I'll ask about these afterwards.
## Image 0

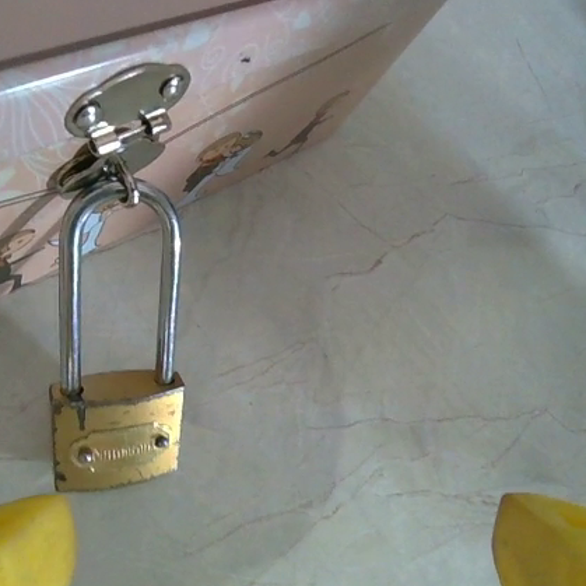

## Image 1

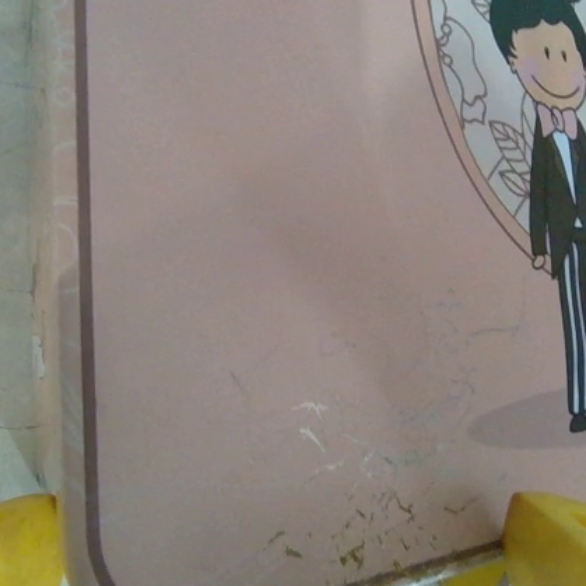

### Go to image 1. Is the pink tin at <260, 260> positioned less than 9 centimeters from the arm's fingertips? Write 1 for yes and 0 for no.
1

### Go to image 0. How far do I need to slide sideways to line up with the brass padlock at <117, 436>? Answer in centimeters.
3.8 centimeters to the left.

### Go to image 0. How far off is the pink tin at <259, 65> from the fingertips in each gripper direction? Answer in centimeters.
0.5 centimeters to the left, 7.0 centimeters up, 5.5 centimeters forward.

